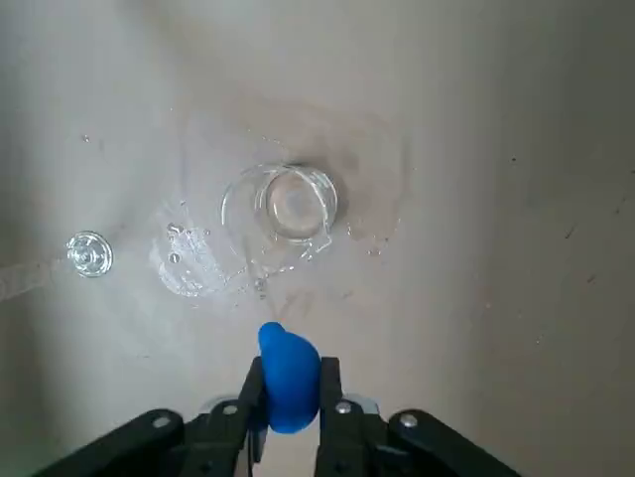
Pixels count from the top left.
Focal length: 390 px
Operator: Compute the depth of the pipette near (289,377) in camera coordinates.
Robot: ~13.1cm.
